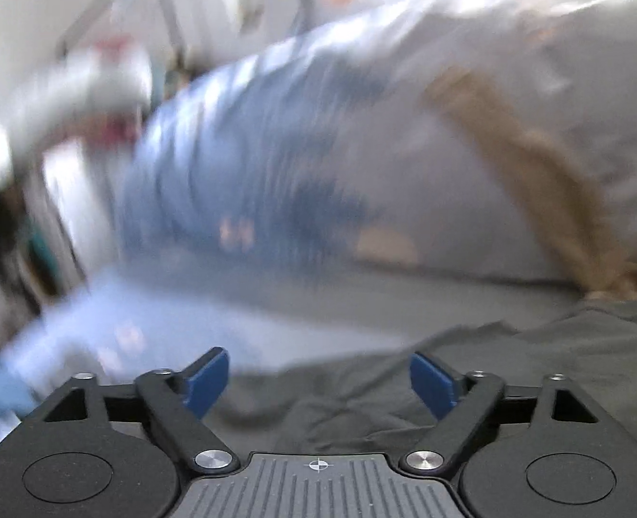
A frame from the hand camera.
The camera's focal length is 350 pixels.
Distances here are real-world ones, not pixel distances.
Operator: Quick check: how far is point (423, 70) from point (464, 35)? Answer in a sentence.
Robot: distance from point (423, 70) to point (464, 35) is roughly 7.2 cm
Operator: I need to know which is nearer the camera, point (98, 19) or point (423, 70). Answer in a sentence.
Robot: Between point (423, 70) and point (98, 19), the nearer to the camera turns out to be point (423, 70).
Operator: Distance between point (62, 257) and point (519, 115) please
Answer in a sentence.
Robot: Measured point to point, point (62, 257) and point (519, 115) are 121.4 cm apart.
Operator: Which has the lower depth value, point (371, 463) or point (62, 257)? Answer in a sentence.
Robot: Comparing point (371, 463) with point (62, 257), the nearer to the camera is point (371, 463).
